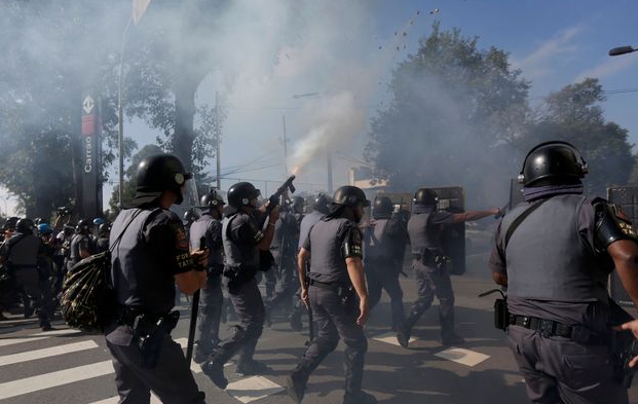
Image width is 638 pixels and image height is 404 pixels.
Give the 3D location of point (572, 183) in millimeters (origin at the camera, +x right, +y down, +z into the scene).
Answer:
(1220, -89, 2089)

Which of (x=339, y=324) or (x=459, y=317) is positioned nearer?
(x=339, y=324)

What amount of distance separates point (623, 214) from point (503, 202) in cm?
2009

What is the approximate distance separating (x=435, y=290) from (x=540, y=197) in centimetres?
296

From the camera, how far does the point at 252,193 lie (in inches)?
171

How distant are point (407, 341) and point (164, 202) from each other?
11.3 ft

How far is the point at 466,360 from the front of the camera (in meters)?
4.39

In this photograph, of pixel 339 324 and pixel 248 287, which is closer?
pixel 339 324

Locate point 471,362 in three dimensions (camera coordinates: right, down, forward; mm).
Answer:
(1513, 1596, 4331)

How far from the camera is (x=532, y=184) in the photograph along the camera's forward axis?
85.8 inches

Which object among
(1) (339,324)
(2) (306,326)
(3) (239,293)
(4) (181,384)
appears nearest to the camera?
(4) (181,384)

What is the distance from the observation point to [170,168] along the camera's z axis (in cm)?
241

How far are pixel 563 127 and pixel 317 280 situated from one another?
2455cm

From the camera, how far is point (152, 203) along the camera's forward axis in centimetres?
232

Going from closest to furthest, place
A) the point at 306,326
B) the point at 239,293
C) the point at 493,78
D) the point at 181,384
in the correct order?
the point at 181,384
the point at 239,293
the point at 306,326
the point at 493,78

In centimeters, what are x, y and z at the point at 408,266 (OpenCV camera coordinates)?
(230, 166, 1115)

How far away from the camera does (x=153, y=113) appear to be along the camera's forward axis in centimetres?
1597

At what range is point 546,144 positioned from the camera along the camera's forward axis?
7.41 feet

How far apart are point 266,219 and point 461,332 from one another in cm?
282

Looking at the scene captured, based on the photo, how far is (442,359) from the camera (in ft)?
14.6

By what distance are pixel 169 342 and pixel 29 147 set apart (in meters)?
17.6

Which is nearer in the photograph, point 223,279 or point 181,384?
point 181,384

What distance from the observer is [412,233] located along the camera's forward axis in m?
5.20
